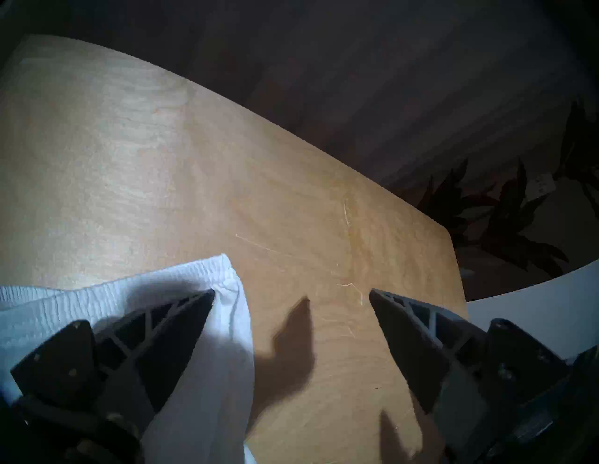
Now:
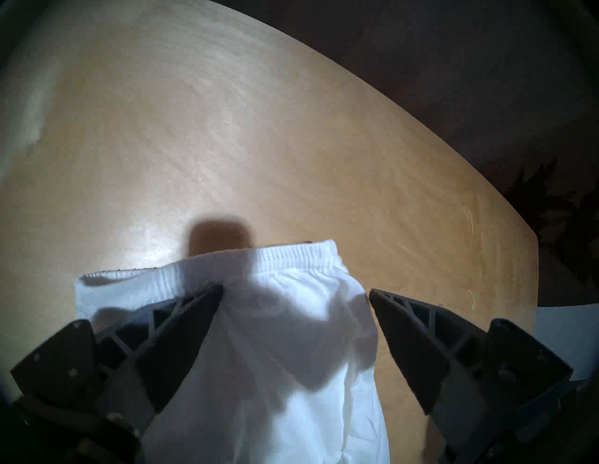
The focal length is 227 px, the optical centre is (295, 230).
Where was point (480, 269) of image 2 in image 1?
[364, 261]
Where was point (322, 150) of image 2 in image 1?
[136, 144]
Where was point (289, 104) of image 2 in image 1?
[107, 107]
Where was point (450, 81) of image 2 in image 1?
[348, 106]
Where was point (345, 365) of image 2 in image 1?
hidden
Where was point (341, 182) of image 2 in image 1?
[157, 174]
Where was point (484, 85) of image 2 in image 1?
[381, 104]
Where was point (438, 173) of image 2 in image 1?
[295, 168]
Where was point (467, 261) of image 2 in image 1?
[343, 254]
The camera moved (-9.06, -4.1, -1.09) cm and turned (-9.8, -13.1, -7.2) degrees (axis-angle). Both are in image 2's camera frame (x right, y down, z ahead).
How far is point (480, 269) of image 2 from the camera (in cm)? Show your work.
Same point in image 1: (364, 261)
Lens distortion: too large to triangulate
Depth: about 25.1 cm
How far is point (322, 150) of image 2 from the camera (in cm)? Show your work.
Same point in image 1: (136, 144)
Lens distortion: too large to triangulate
Depth: about 17.0 cm
